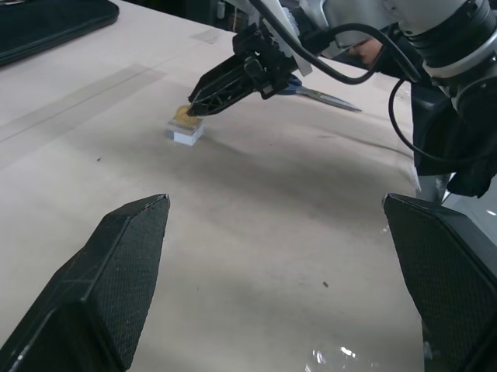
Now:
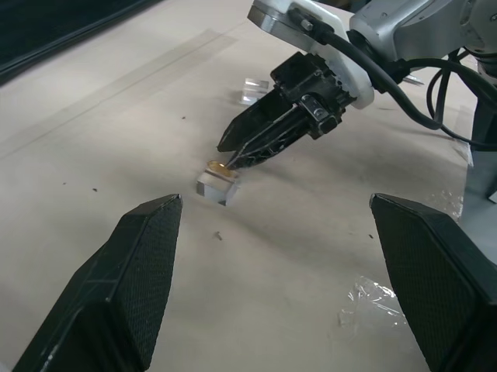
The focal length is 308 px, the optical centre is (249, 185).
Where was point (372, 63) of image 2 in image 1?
moved
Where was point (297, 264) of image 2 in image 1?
[241, 336]
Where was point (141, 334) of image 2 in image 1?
on the gripper
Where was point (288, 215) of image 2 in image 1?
[227, 271]
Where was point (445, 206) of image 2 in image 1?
hidden
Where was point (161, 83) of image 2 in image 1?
[77, 125]
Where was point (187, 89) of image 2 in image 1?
[107, 130]
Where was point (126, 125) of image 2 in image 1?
[27, 178]
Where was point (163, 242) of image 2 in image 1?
on the gripper
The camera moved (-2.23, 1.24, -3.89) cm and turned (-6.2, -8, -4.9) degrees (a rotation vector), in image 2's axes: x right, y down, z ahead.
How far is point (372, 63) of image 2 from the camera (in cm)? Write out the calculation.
Same point in image 1: it moved, so can't triangulate
Estimated depth ~ 18.2 cm
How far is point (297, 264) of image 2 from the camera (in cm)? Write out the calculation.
Same point in image 1: (241, 336)
Lens distortion: small
With the camera's turn undone = (241, 336) rotated by (6.2, 8, 4.9) degrees = (273, 298)
Shift in y = 298 - 264 = 34 px
Pixels from centre = 298 - 185 = 113 px
Depth = (focal length * move down - pixels from centre * move ahead) / shift = (308 * 1.24 - 113 * (-3.89)) / 34 = (381.92 - (-439.57)) / 34 = 821.49 / 34 = 24.2 cm
